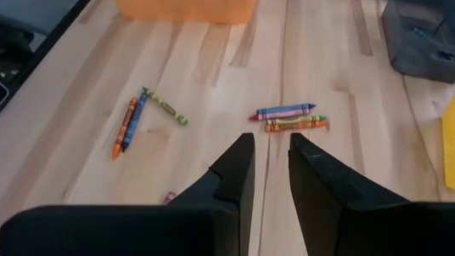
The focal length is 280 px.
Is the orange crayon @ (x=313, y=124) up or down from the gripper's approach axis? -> down
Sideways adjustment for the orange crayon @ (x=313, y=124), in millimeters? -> right 79 millimeters
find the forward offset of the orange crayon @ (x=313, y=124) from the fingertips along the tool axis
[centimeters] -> ~26.3 centimeters
